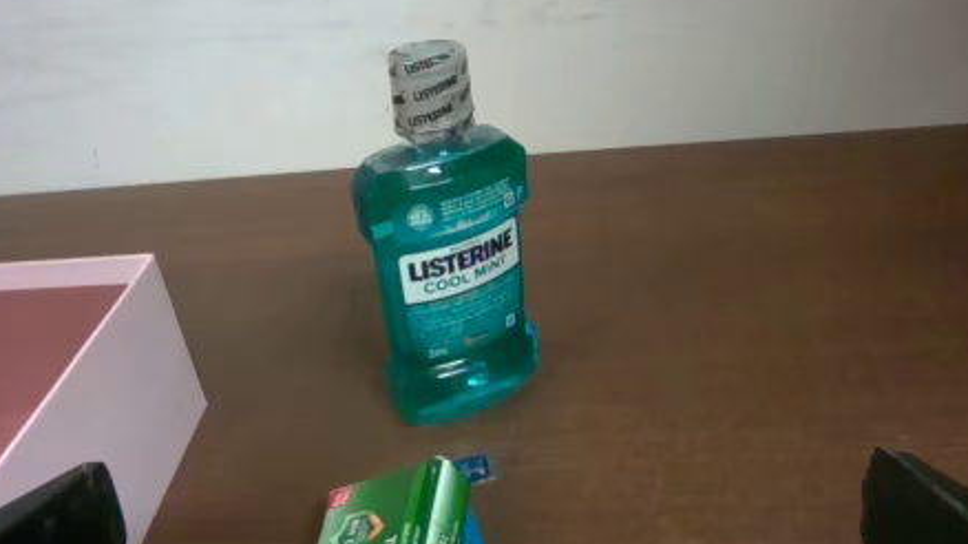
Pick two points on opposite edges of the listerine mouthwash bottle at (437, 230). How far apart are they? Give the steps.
Actual size ~ 6.6 cm
Edge pixels: (366, 236), (518, 225)
Size in the image = sqrt((518 - 366)**2 + (236 - 225)**2) = 152 px
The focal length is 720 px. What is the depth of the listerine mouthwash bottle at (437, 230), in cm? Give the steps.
Distance from the camera = focal length * actual size / size in the image = 720 * 6.6 / 152 = 31.3 cm
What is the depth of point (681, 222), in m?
0.501
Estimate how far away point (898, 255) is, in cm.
44.1
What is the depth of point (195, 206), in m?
0.593
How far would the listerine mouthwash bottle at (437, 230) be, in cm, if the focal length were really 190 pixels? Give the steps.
Distance from the camera = focal length * actual size / size in the image = 190 * 6.6 / 152 = 8.2 cm
